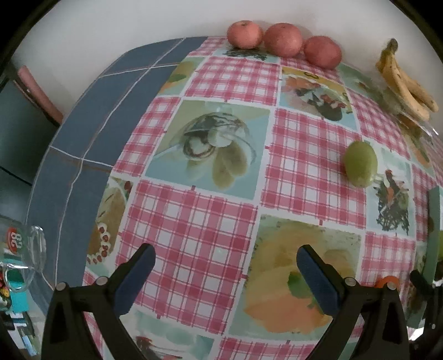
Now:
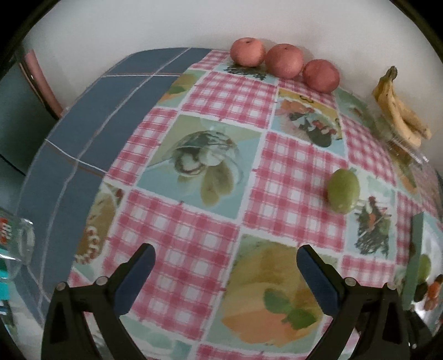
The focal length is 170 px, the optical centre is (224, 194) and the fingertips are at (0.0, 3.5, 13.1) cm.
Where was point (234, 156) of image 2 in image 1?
[244, 135]
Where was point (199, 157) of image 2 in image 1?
[207, 139]
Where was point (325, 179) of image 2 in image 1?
[340, 153]
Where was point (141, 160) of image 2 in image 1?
[148, 150]
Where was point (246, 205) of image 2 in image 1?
[262, 184]
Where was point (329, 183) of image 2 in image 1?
[345, 157]
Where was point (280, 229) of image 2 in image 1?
[301, 207]
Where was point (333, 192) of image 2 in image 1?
[350, 166]
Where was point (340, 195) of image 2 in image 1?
[358, 168]
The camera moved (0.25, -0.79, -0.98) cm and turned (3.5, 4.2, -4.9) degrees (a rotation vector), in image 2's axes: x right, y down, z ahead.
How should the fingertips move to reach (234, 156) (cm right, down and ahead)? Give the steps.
Same point in image 1: (244, 135)
Lens distortion: small
Without the rotation = (244, 135) rotated by (-3.5, -4.2, 4.9) degrees = (236, 148)
Parallax in y = 148 - 156 = -8 px, too small to triangulate
Estimated depth ~ 19.0 cm
Right of the camera ~ 1.1 cm
Down from the camera ~ -4.4 cm
From the fingertips = (right, down, depth) - fingertips = (1.1, -4.4, 19.0) - (0.0, 3.5, 13.1) = (1.1, -7.9, 5.9) cm
Between the fingers? no
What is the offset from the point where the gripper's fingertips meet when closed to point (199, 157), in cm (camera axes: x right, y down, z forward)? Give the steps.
Same point in image 1: (207, 139)
Lens distortion: small
Without the rotation = (207, 139) rotated by (-3.5, -4.2, 4.9) degrees = (199, 148)
Parallax in y = 148 - 157 = -9 px, too small to triangulate
Estimated depth ~ 18.9 cm
Right of the camera ~ -2.9 cm
Down from the camera ~ -4.3 cm
From the fingertips = (right, down, depth) - fingertips = (-2.9, -4.3, 18.9) - (0.0, 3.5, 13.1) = (-2.9, -7.8, 5.8) cm
Between the fingers? no
